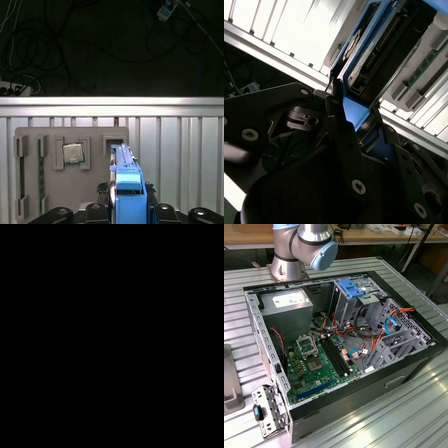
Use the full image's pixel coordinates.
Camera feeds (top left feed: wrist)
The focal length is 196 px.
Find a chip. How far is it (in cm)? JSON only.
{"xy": [73, 152], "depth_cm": 34.4}
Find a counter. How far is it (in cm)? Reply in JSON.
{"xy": [201, 163], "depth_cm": 37.4}
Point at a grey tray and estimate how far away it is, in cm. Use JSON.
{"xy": [79, 188], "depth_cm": 35.9}
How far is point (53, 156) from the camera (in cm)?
35.3
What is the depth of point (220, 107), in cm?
37.1
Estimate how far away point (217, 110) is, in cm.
37.1
